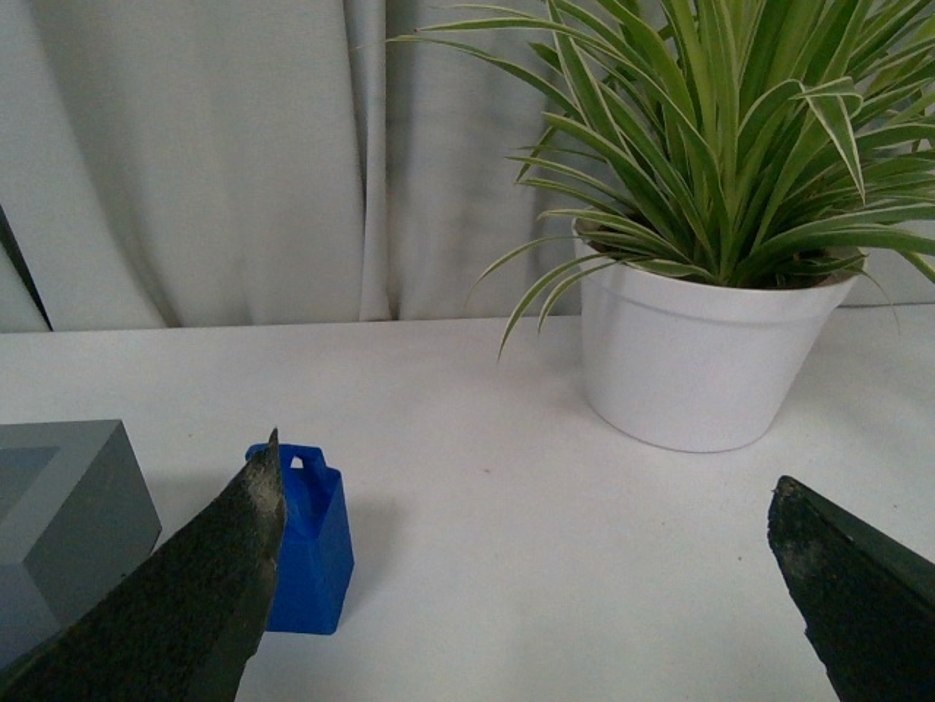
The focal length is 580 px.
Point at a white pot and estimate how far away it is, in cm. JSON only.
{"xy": [700, 347], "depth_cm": 34.7}
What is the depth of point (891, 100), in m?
0.270
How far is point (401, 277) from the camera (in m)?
0.548
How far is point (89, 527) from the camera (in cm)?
26.0
